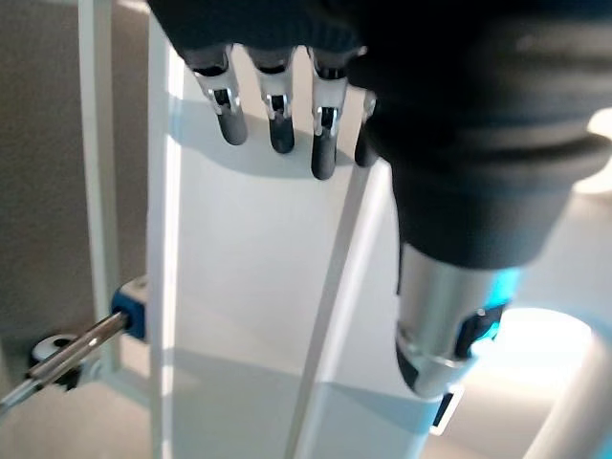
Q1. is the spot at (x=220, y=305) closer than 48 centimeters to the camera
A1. yes

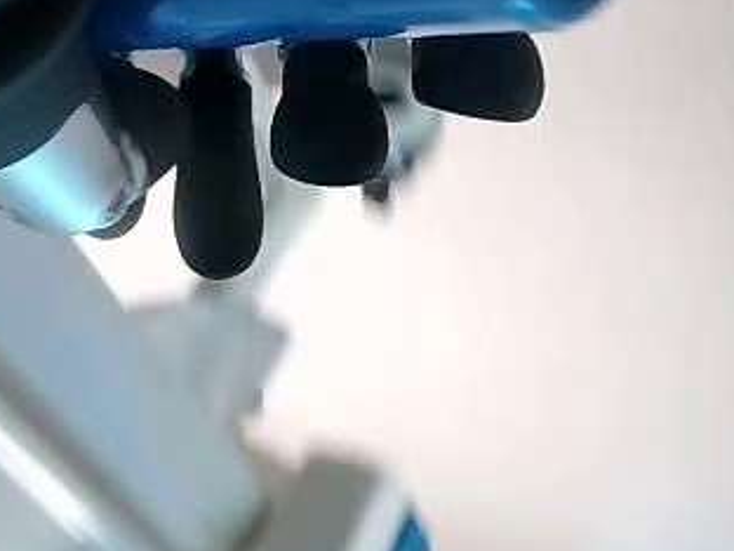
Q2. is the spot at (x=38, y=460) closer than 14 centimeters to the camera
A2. no

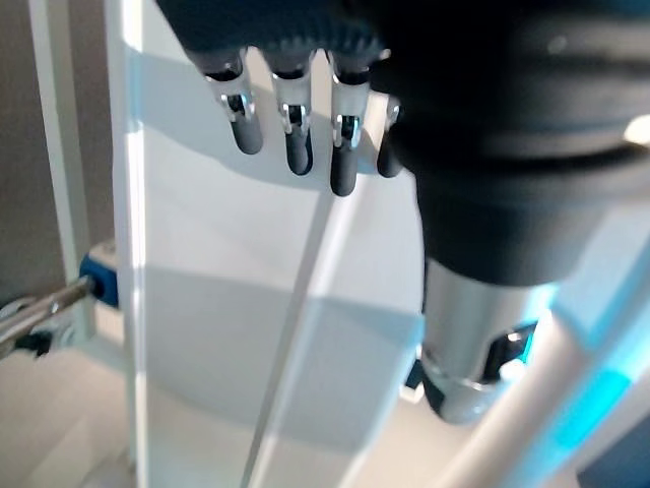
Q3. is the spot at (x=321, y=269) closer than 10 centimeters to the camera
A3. no

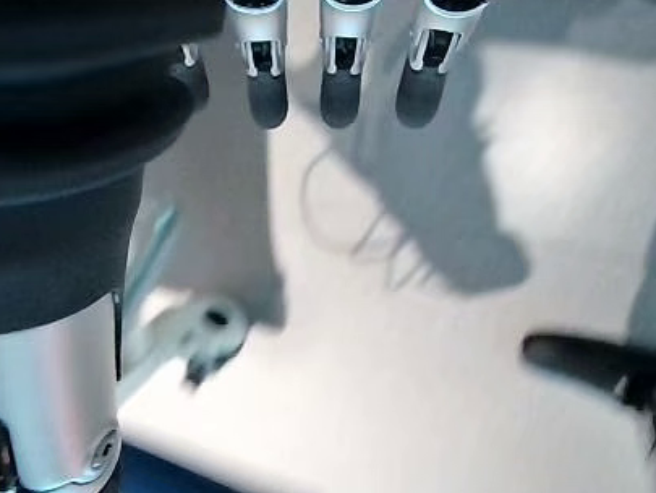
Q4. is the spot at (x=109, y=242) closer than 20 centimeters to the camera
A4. yes

